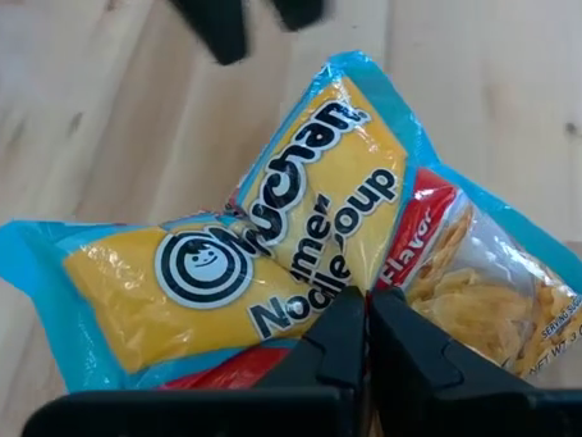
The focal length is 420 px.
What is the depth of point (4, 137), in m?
0.188
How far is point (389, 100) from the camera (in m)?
0.137
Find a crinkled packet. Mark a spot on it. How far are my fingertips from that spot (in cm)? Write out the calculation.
Where the fingertips would meet: at (363, 307), depth ≈ 11.0 cm
Crinkled packet: at (370, 218), depth ≈ 11.1 cm
Ahead = object depth − fingertip depth = 11.1 − 11.0 = 0.1 cm
Right of the fingertips ≈ 0.2 cm
Down from the fingertips ≈ -2.4 cm
Total distance = √(ahead² + right² + down²) = √(0.1² + 0.2² + (-2.4)²) = 2.4 cm
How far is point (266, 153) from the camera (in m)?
0.129
